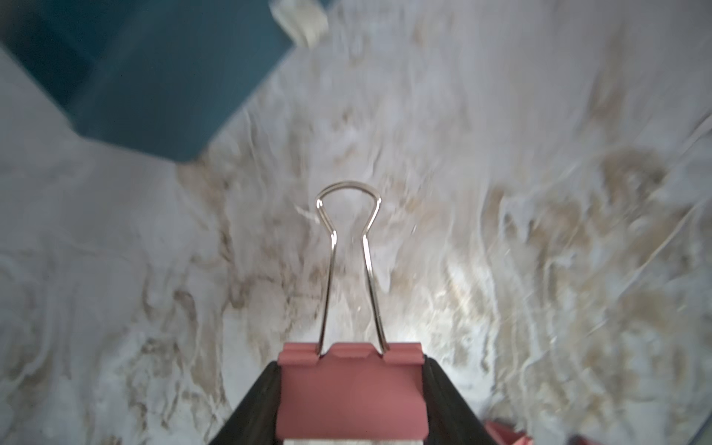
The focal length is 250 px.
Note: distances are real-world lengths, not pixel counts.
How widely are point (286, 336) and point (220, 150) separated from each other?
4.34 inches

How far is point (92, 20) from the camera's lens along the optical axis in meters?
0.131

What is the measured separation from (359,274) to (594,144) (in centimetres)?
16.6

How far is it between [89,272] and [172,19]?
142 mm

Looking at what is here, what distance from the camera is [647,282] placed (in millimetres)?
166

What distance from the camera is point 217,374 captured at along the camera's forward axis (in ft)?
0.501

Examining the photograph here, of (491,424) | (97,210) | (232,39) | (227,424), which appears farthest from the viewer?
(491,424)

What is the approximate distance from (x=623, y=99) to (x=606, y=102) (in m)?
0.011

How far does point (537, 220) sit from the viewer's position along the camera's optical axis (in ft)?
0.518

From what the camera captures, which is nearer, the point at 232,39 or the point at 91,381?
the point at 232,39

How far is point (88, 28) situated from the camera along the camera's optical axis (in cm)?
13.1

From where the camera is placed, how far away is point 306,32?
0.351 ft

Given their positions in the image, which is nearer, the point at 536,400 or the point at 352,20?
the point at 352,20

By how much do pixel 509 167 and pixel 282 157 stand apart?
13.8 centimetres

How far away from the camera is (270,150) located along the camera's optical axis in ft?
0.477

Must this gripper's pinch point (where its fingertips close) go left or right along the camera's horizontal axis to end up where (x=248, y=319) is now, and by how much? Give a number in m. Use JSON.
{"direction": "left", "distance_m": 0.063}

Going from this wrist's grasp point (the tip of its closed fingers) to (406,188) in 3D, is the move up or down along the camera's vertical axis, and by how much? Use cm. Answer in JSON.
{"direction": "up", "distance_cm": 7.5}

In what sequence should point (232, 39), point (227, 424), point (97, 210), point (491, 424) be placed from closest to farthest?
point (227, 424) < point (232, 39) < point (97, 210) < point (491, 424)

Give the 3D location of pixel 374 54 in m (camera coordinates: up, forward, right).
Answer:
(0.096, 0.145, 0.013)

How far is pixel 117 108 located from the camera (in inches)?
3.50

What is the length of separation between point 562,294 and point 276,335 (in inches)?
7.30

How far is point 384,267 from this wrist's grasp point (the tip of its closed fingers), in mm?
69

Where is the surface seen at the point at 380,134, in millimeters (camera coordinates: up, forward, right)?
(54, 148, 17)

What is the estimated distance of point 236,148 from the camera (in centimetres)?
14.4

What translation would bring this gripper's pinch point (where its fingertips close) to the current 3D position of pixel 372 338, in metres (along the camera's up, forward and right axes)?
(-0.012, 0.062, 0.013)

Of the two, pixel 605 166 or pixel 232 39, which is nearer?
pixel 232 39

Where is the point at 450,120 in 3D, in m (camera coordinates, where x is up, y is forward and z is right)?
(0.063, 0.150, 0.059)
